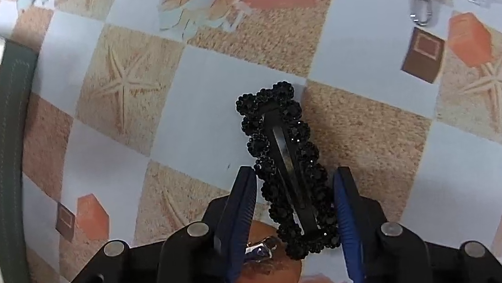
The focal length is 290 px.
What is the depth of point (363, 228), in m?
0.077
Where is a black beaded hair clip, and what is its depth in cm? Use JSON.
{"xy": [296, 190], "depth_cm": 11.7}
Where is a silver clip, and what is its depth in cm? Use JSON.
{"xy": [420, 15], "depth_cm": 13.6}
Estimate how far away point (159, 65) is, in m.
0.142
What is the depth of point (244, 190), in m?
0.097
